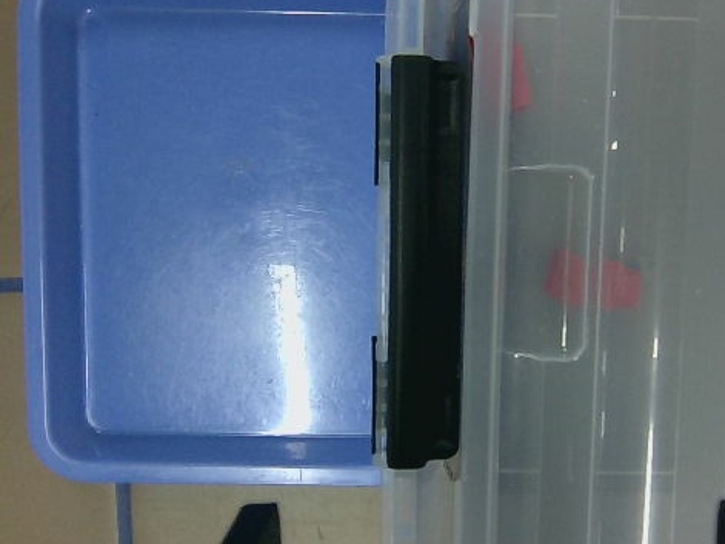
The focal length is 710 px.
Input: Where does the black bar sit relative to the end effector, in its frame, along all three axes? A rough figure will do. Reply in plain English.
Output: To touch the black bar, the robot must shift its gripper 0.02 meters left, 0.04 meters up and 0.16 meters forward.
